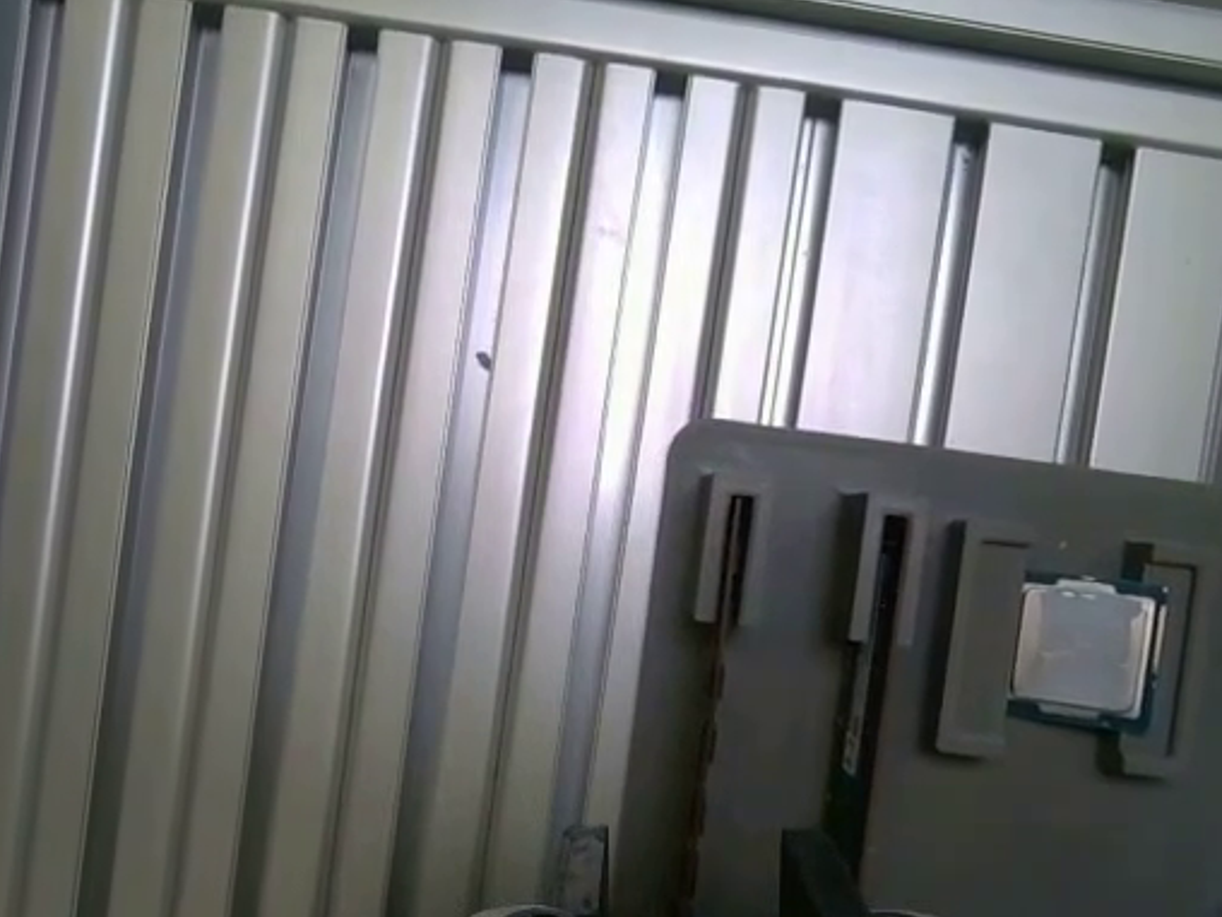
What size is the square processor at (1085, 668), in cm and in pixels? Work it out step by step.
Real size: about 3.6 cm
Edge pixels: (1078, 723), (1097, 580)
Size in pixels = sqrt((1097 - 1078)^2 + (723 - 580)^2) = 144 px
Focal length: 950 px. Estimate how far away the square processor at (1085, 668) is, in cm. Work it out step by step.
Depth = focal length * real size / size in pixels = 950 * 3.6 / 144 = 23.8 cm
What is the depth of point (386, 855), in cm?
24.4
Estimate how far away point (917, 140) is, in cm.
24.4
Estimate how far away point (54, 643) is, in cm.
24.2
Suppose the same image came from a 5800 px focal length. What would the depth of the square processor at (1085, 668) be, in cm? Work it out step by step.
Depth = focal length * real size / size in pixels = 5800 * 3.6 / 144 = 145.0 cm
